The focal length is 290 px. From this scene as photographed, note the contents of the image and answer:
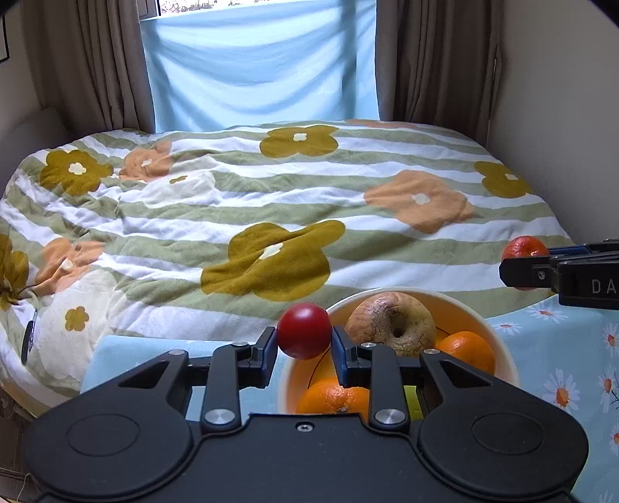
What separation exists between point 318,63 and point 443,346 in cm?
135.8

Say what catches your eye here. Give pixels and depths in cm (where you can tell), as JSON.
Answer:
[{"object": "window", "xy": [260, 64]}, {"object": "cream round bowl", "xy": [503, 357], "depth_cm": 19.8}, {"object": "brown curtains", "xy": [89, 64]}, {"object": "pale blue daisy-print cloth", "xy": [560, 371]}]

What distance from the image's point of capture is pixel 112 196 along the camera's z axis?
0.786 metres

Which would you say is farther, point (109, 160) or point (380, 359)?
point (109, 160)

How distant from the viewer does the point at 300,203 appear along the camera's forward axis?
0.704m

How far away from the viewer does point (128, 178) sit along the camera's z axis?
2.861 ft

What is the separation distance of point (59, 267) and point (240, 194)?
576 mm

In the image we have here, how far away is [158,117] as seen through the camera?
4.019 feet

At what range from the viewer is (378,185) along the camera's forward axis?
2.435ft

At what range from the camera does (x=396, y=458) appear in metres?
0.048

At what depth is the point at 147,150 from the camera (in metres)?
0.974

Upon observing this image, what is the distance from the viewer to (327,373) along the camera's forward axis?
22.9 centimetres

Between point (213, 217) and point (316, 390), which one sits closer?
point (316, 390)

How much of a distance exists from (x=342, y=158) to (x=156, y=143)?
30.12 inches

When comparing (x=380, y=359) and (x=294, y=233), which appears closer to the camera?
(x=380, y=359)

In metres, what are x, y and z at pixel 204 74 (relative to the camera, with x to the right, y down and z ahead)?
(-0.481, -0.931, 1.097)

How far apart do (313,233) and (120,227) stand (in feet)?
1.870

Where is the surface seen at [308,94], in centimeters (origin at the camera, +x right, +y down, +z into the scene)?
(1.9, -83.6, 121.0)
